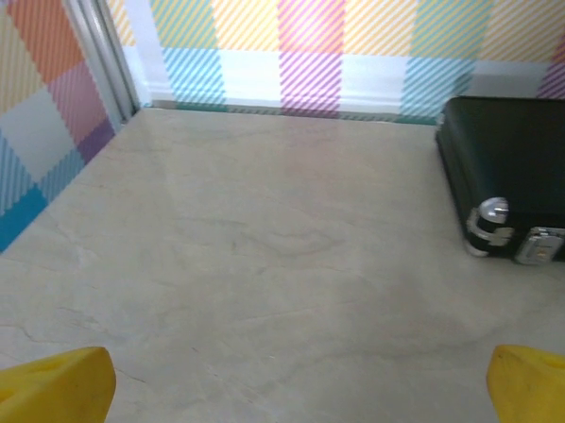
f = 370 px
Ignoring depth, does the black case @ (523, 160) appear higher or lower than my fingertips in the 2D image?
higher
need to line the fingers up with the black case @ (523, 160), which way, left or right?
right
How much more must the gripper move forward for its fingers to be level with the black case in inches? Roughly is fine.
10
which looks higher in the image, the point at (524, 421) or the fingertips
the fingertips
